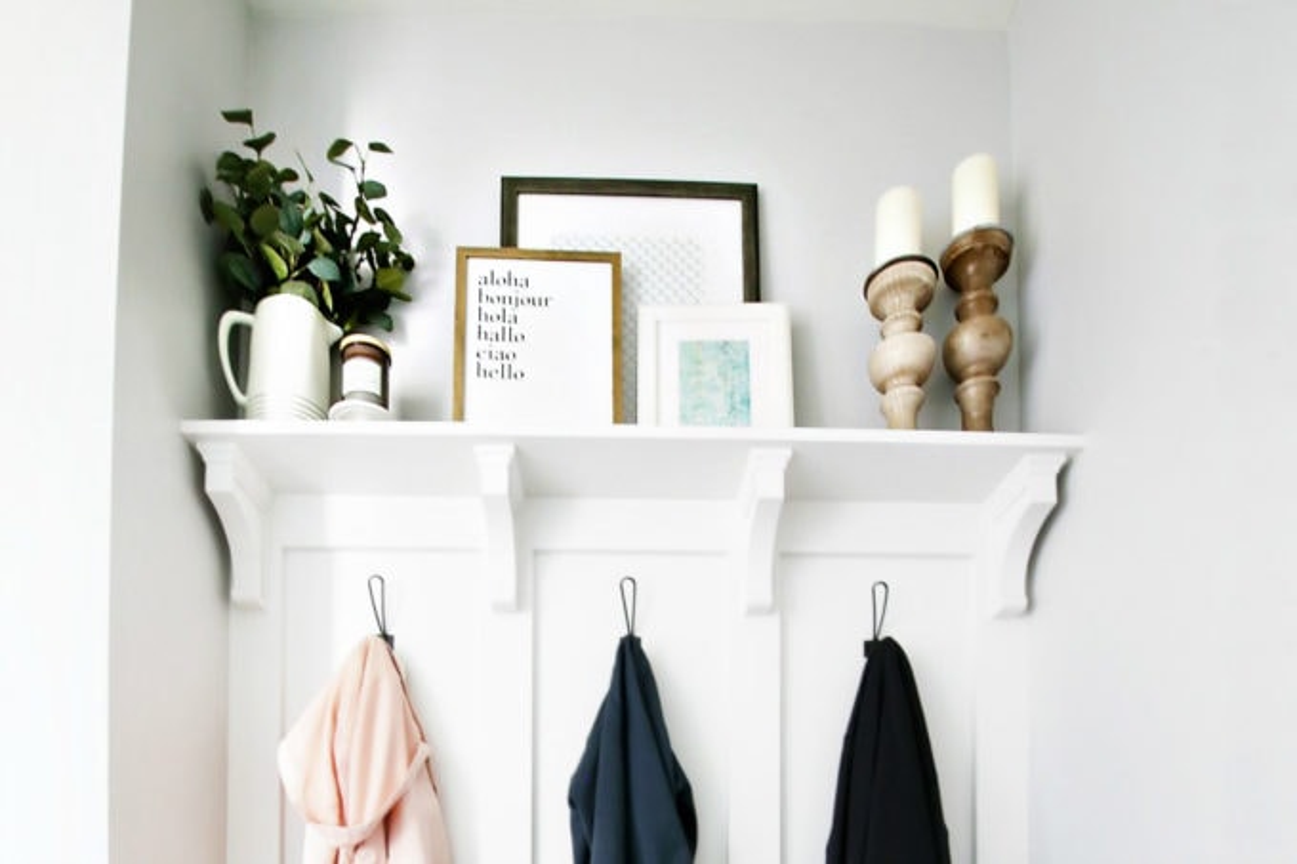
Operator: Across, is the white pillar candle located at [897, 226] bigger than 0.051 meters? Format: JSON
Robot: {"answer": true}
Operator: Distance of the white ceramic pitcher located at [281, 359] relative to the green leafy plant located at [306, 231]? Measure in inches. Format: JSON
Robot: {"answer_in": 9.2}
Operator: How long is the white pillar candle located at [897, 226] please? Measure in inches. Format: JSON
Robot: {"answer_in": 4.6}
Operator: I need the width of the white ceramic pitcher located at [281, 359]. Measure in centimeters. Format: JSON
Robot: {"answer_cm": 19.0}
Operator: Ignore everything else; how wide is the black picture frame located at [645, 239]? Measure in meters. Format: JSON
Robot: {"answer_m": 0.405}
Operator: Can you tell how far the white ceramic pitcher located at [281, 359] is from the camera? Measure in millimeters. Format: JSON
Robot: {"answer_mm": 1668}
